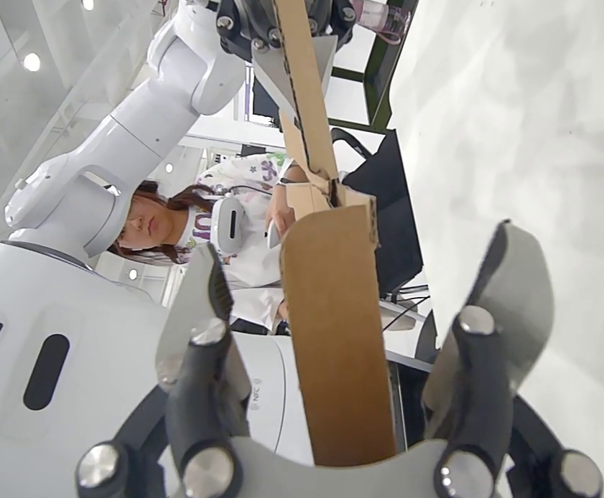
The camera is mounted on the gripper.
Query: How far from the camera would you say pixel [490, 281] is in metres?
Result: roughly 0.081 m
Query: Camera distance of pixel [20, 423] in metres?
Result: roughly 0.322 m
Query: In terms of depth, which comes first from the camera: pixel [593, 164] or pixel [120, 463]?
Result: pixel [120, 463]
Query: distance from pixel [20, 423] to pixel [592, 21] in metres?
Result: roughly 0.550 m
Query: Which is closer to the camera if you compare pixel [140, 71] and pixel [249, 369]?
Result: pixel [249, 369]
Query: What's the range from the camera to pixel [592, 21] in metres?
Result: roughly 0.179 m
